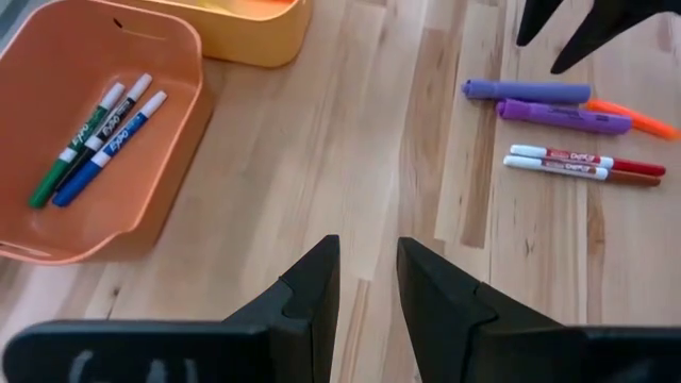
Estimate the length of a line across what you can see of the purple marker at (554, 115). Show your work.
True size ≈ 12.4 cm
Edge pixels: (497, 107), (630, 127)
Apparent size = sqrt((630 - 497)^2 + (127 - 107)^2) = 134 px
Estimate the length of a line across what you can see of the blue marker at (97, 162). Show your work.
True size ≈ 13.6 cm
Edge pixels: (57, 205), (164, 92)
Apparent size = sqrt((164 - 57)^2 + (205 - 92)^2) = 156 px
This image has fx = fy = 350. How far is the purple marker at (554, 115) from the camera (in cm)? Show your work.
Depth = focal length * true size / apparent size = 350 * 12.4 / 134 = 32.4 cm
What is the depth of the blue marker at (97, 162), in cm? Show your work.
Depth = focal length * true size / apparent size = 350 * 13.6 / 156 = 30.5 cm
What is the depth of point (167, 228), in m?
0.300
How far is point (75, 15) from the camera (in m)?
0.288
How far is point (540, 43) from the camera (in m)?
0.369
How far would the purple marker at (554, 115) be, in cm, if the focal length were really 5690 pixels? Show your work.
Depth = focal length * true size / apparent size = 5690 * 12.4 / 134 = 526.5 cm
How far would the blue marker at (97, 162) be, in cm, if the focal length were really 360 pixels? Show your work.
Depth = focal length * true size / apparent size = 360 * 13.6 / 156 = 31.4 cm
